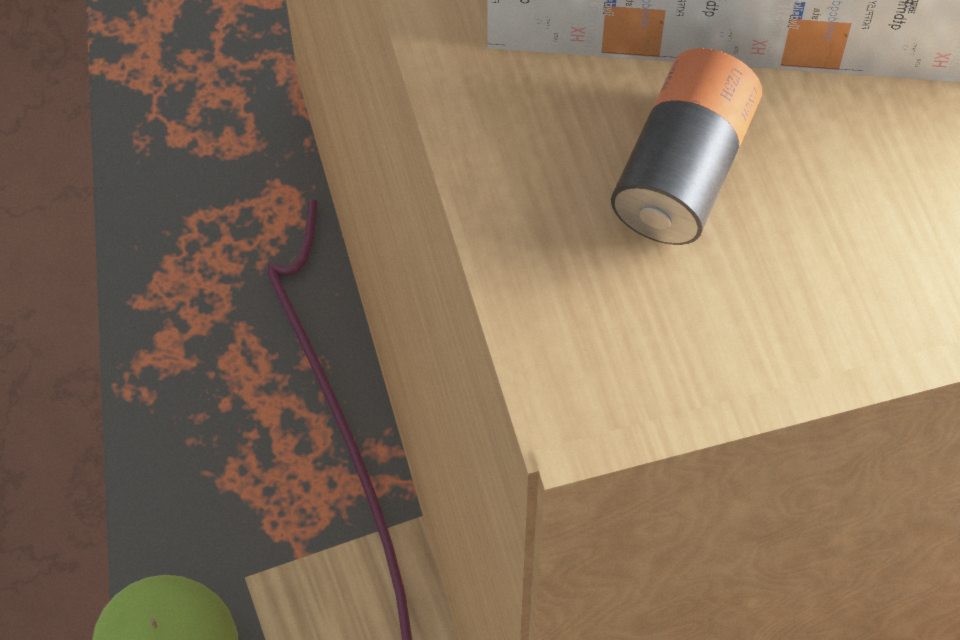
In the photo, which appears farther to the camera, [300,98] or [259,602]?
[300,98]

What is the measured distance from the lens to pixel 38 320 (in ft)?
6.985

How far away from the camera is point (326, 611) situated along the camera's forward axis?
1.106 meters

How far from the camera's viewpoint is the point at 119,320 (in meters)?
1.195

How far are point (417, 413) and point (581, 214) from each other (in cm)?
33.8

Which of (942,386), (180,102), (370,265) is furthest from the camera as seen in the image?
(180,102)

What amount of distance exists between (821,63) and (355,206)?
41.4cm

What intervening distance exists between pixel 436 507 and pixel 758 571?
0.962ft

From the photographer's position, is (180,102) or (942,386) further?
(180,102)

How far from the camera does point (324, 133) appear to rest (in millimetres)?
1161

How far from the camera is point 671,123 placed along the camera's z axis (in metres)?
0.655

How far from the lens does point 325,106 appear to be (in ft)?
3.612

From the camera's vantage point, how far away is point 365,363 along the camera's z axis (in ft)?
3.874

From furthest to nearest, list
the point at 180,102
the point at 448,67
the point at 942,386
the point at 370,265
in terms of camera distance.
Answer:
the point at 180,102 → the point at 370,265 → the point at 448,67 → the point at 942,386

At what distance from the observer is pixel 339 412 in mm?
1158

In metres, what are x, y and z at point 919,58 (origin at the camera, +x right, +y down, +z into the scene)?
(0.156, -0.093, 0.690)

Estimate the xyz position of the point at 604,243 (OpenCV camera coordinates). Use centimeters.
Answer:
(4.3, -2.6, 67.0)

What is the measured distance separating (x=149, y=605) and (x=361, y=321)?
24.3cm

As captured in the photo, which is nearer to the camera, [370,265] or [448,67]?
[448,67]

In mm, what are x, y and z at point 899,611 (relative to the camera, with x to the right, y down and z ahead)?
(187, 130, 867)

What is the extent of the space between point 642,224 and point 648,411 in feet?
0.220

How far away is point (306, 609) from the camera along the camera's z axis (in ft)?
3.630

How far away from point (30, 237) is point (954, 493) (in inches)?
62.90
